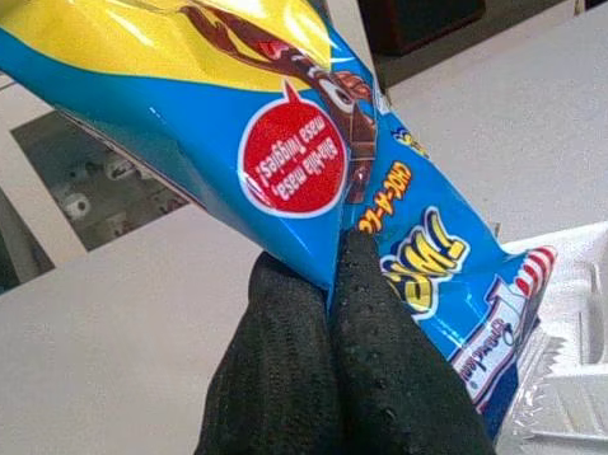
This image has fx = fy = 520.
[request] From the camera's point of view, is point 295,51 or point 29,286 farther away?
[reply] Point 29,286
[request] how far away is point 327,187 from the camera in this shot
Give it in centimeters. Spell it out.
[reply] Nine centimetres
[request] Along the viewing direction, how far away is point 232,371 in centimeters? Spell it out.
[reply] Seven centimetres
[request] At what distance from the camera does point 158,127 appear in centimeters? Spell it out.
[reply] Seven centimetres
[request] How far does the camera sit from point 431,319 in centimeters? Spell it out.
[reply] Eleven centimetres
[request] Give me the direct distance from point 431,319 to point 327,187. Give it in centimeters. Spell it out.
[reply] Four centimetres
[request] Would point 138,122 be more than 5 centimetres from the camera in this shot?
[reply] Yes
